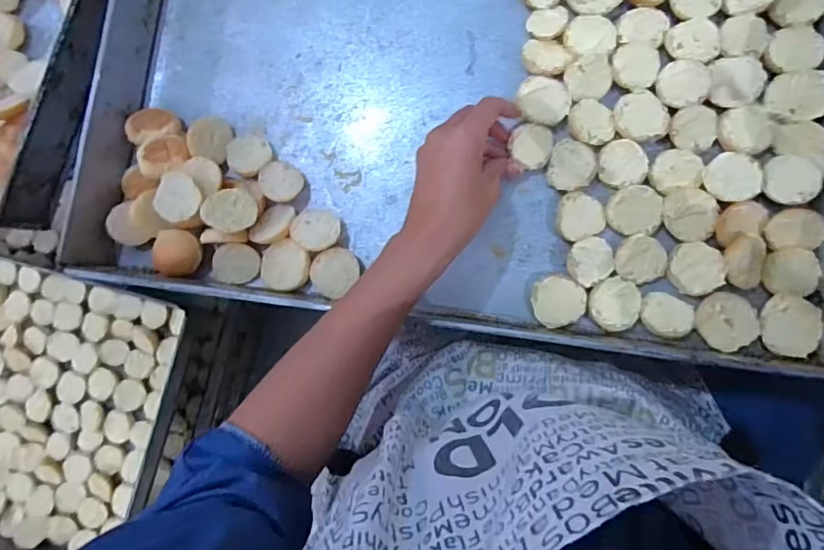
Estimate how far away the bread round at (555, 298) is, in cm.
43.0
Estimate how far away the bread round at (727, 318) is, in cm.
41.0
